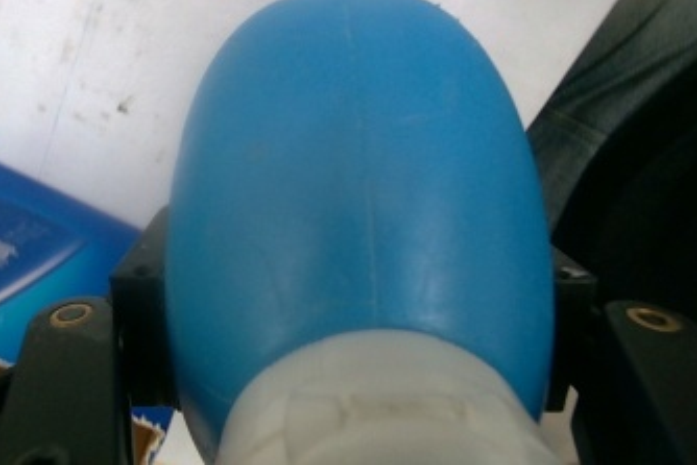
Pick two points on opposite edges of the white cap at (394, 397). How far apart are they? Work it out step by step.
Real size ≈ 3.4 cm
Opposite edges: (238, 397), (514, 397)
Apparent size = 514 - 238 = 276 px
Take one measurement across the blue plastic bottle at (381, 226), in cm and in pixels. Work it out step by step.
Real size ≈ 6.1 cm
Opposite edges: (170, 226), (543, 226)
Apparent size = 543 - 170 = 373 px
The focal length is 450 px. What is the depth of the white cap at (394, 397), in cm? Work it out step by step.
Depth = focal length · real size / apparent size = 450 · 3.4 / 276 = 5.5 cm
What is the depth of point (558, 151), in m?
0.438
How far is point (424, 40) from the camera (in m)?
0.078
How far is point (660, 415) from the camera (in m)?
0.054
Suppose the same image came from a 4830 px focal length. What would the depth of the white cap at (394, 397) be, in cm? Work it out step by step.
Depth = focal length · real size / apparent size = 4830 · 3.4 / 276 = 59.5 cm
